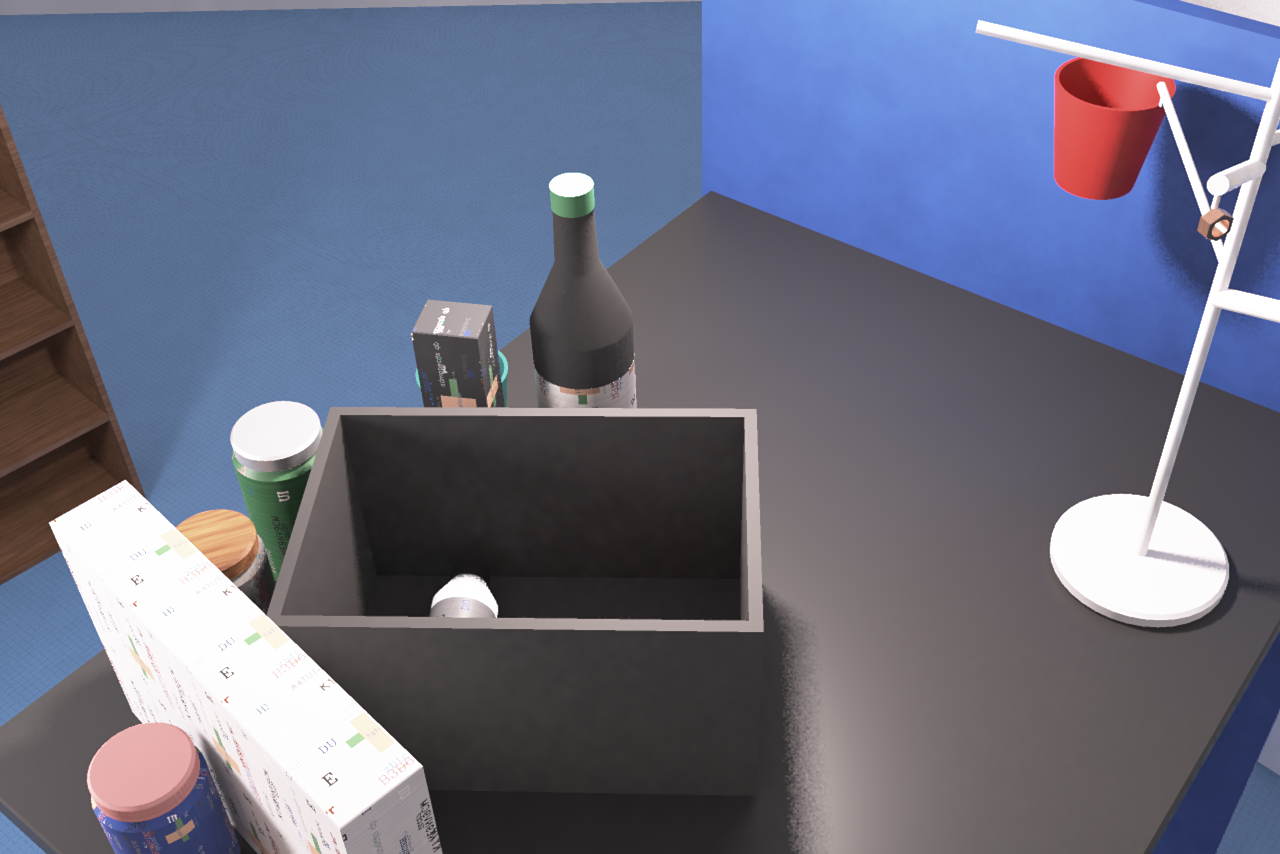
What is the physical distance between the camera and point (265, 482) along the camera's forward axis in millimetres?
1019

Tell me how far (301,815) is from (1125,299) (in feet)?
2.779

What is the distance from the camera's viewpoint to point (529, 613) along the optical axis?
107.2 cm

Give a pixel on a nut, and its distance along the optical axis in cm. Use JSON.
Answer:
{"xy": [1215, 224], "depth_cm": 78.8}

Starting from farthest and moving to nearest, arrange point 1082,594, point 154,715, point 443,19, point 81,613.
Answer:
point 443,19
point 81,613
point 1082,594
point 154,715

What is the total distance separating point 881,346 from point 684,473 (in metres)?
0.358

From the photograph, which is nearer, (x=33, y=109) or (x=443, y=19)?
(x=33, y=109)

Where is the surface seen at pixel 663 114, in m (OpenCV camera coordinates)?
(0.054, -0.716, 3.247)

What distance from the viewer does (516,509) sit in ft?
3.445

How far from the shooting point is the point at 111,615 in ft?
2.914

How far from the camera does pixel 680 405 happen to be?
1.249m

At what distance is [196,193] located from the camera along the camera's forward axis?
3.055 m

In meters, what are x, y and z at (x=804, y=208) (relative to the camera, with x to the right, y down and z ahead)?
(0.167, -0.221, 1.436)

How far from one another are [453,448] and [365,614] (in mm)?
158

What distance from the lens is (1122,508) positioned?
112.0 centimetres

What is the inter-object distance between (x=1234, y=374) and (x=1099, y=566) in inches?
10.66

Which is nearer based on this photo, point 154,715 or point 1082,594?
point 154,715

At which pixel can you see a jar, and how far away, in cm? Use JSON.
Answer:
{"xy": [158, 794], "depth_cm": 82.5}

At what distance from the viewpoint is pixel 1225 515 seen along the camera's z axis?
3.709 ft
